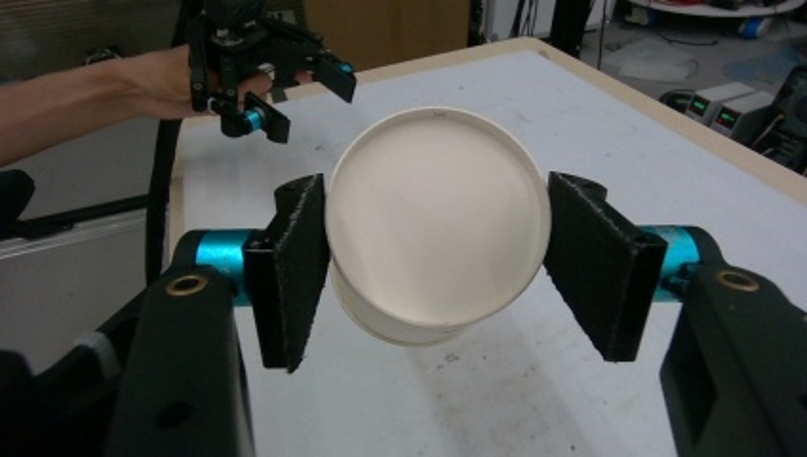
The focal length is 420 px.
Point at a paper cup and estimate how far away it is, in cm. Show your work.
Position in the image: (438, 204)
Edges: (326, 225), (549, 225)
Apparent span = 549 − 326 = 223 px
Physical span ≈ 5.3 cm
Distance from the camera = focal length × physical span ÷ apparent span = 420 × 5.3 ÷ 223 = 10.0 cm
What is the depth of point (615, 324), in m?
0.079
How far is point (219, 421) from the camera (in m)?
0.046
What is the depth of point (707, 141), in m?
0.441
